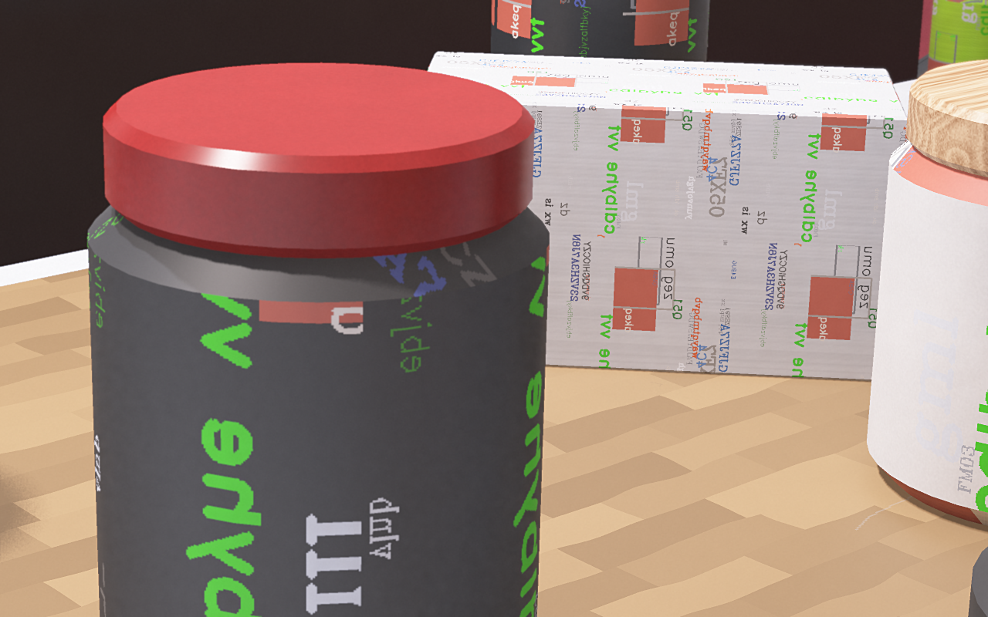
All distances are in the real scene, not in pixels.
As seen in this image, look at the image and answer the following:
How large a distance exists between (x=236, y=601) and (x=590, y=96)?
0.32 m

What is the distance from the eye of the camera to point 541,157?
63.3cm

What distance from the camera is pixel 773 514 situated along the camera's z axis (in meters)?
0.56

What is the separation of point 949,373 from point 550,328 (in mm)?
141

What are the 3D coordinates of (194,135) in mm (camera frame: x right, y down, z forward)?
(-43, -25, 329)

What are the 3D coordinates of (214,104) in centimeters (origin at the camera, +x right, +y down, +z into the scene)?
(-4.2, -3.1, 34.8)

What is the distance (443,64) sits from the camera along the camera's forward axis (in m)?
0.67

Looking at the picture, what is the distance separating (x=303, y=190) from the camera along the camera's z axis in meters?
0.32

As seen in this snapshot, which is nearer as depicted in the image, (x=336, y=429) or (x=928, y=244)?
(x=336, y=429)

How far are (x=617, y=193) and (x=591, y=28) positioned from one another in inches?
4.80

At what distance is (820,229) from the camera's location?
63.4 cm

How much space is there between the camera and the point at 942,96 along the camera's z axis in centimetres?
54.1

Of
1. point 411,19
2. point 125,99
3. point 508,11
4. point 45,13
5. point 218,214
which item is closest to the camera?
point 218,214

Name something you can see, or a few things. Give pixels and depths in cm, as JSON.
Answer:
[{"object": "jar", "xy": [318, 346], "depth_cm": 32.3}]

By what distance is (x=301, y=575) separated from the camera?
1.098 feet

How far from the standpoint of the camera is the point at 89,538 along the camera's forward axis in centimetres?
53.1

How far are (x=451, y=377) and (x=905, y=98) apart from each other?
70.6cm
